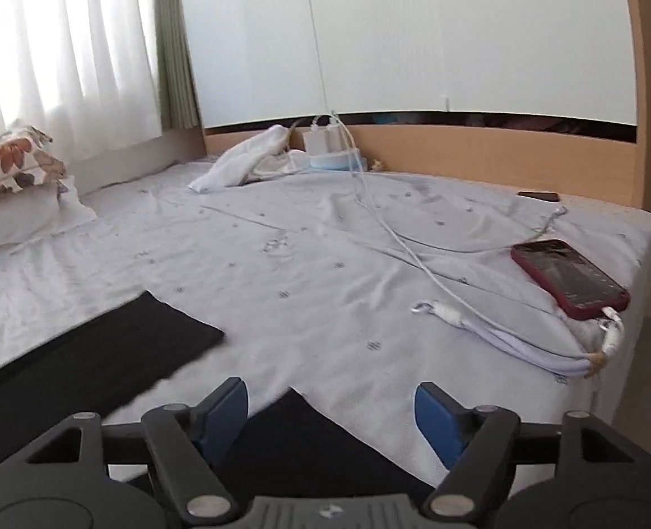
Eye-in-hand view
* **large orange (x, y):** not in frame
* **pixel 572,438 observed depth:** 3 inches
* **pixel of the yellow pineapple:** yellow pineapple not visible
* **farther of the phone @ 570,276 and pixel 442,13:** pixel 442,13
